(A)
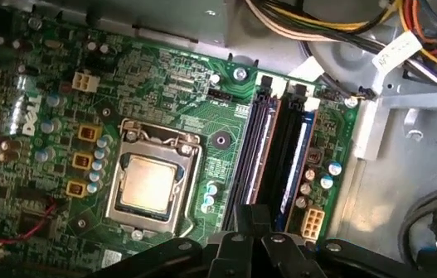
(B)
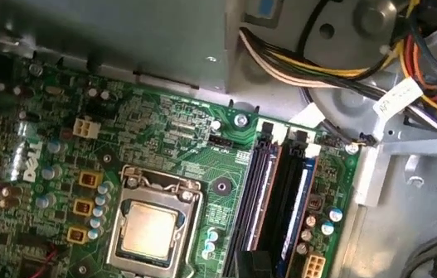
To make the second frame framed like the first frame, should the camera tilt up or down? down
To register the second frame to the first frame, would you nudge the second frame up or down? up
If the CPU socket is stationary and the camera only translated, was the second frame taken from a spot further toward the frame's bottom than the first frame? no
